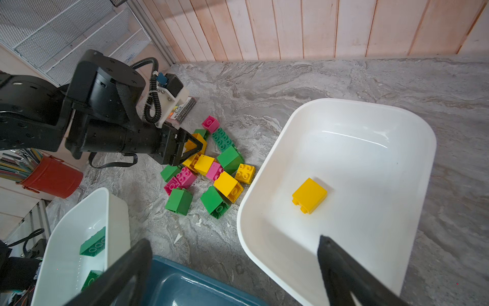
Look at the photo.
Operator: If the bright green square brick at pixel <180, 198> is the target, is a leftward correction in the camera view the wrong move?
Robot: no
Operator: Relative to the bright green square brick at pixel <180, 198>, is a rightward gripper move in the camera view a move away from or toward it?
Robot: away from
